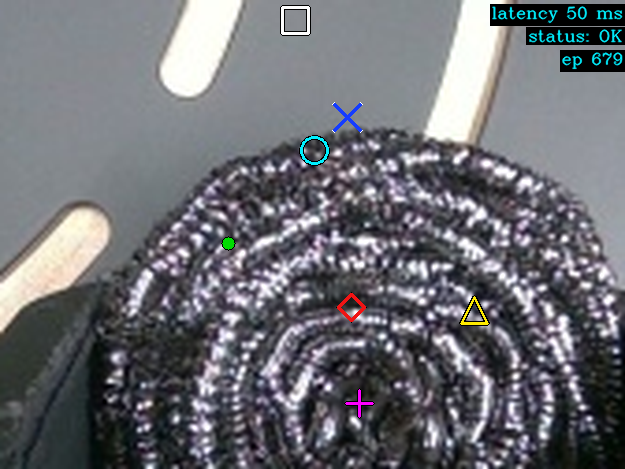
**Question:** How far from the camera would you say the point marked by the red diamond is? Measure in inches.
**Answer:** approximately 3.2 in

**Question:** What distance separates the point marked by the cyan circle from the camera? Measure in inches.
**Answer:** approximately 3.3 in

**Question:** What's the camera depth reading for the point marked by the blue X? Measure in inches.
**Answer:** approximately 4.9 in

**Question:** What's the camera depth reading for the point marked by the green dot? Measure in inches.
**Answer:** approximately 3.2 in

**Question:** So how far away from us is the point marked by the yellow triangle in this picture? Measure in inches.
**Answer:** approximately 3.2 in

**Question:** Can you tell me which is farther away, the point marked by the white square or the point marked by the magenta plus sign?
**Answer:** the point marked by the white square

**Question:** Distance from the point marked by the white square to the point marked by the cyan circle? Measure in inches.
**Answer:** approximately 1.8 in

